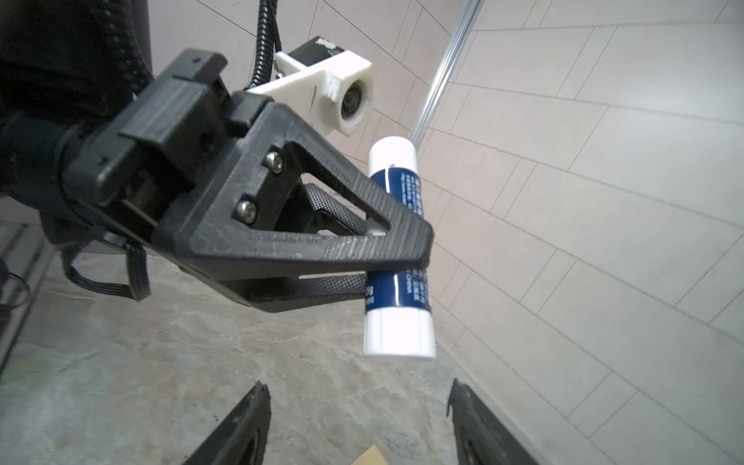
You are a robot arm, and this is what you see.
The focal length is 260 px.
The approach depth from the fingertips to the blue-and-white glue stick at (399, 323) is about 0.5 cm.
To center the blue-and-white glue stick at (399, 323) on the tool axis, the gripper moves 1.5 cm right and 2.8 cm up.
